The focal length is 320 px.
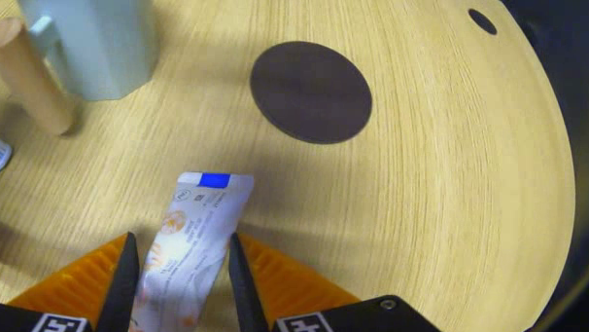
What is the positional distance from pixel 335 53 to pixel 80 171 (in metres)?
0.202

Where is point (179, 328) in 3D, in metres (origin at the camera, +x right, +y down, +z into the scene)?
(-0.041, 0.085, 0.116)

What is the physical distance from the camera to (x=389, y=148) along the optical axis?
20.7 centimetres

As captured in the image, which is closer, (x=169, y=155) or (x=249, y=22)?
(x=169, y=155)

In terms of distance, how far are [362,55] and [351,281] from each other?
0.603 feet

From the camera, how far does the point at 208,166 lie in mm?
167

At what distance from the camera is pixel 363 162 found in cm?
19.7

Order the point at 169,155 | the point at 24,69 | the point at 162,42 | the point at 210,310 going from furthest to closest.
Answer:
the point at 162,42 → the point at 169,155 → the point at 210,310 → the point at 24,69

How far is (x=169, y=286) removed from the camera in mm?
118

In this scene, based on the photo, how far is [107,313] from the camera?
0.075 metres

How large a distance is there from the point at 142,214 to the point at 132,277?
0.049 m

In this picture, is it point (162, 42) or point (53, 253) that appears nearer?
point (53, 253)

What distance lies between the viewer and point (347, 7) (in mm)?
258

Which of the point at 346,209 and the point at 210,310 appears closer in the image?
the point at 210,310

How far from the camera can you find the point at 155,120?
166mm

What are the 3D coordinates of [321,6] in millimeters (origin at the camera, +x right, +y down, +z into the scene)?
(35, -158, 249)

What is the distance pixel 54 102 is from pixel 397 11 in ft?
1.053

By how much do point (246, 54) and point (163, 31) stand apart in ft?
0.217

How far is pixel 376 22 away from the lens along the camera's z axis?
0.852 ft

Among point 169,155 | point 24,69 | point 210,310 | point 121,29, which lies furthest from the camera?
point 169,155

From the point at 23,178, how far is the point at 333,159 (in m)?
0.186

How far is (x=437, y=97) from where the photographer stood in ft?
0.794

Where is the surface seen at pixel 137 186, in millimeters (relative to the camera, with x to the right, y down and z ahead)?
(-82, 15, 150)
